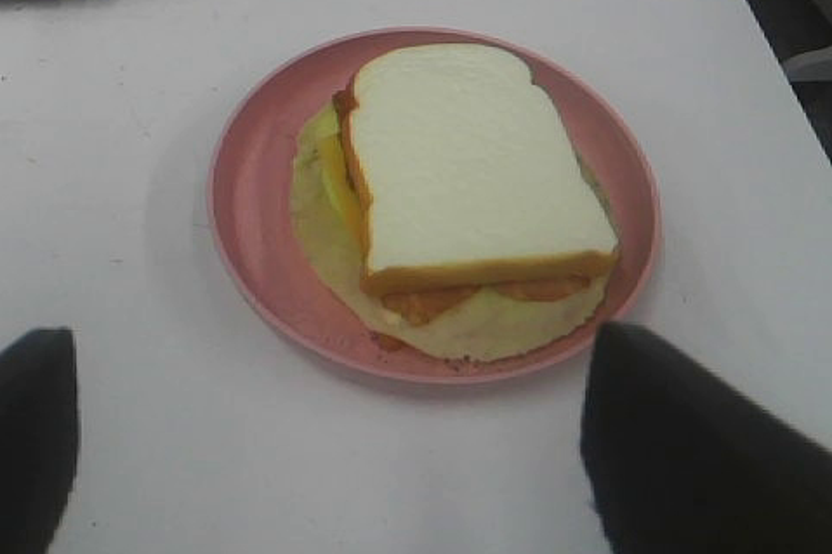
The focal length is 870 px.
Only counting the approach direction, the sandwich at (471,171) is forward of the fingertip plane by 26 centimeters.
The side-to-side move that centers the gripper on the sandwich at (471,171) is 7 centimeters right.
